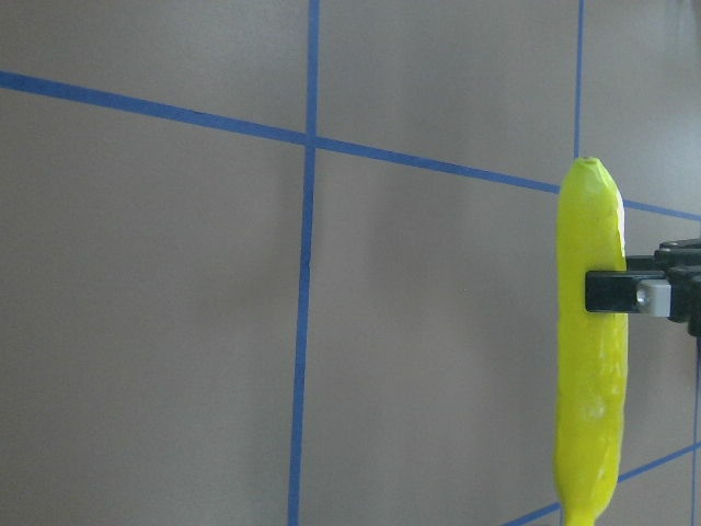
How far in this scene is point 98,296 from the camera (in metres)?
0.332

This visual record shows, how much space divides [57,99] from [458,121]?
14.19 inches

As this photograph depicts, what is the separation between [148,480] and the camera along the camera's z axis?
0.352 meters

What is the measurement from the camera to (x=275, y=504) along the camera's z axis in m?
0.409

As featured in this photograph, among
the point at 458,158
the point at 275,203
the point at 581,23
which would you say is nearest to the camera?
the point at 275,203

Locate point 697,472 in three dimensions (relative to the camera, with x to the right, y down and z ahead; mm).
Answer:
(600, 360, 874)

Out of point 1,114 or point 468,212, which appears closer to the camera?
point 1,114

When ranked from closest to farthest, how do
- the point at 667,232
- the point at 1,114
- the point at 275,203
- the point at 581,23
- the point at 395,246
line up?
the point at 1,114 < the point at 275,203 < the point at 395,246 < the point at 581,23 < the point at 667,232

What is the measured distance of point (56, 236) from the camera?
318 millimetres

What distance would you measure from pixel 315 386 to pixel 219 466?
0.097 m

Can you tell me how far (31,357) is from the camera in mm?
311

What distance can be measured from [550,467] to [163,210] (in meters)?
0.545

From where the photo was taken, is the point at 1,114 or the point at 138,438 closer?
the point at 1,114

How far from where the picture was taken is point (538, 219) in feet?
1.974

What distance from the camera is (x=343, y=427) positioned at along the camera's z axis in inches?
17.56

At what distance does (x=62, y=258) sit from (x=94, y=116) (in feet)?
0.307

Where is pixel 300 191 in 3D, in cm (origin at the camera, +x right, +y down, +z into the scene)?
(-4.1, -6.1, 41.7)

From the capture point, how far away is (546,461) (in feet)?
2.030

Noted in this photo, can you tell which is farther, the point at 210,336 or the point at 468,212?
the point at 468,212

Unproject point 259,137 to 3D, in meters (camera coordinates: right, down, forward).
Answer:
(-0.071, -0.099, 0.396)

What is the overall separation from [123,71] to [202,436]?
0.261 meters

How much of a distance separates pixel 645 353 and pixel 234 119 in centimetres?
69.1

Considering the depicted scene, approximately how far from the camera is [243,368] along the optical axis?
39.1cm
